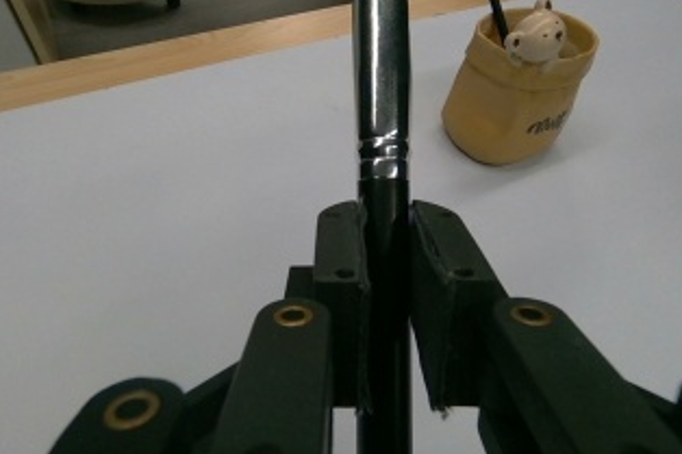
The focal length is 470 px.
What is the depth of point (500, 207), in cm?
29.5
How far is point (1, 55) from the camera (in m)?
1.203
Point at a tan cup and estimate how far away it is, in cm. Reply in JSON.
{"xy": [507, 107], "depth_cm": 28.7}
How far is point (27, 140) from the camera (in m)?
0.324
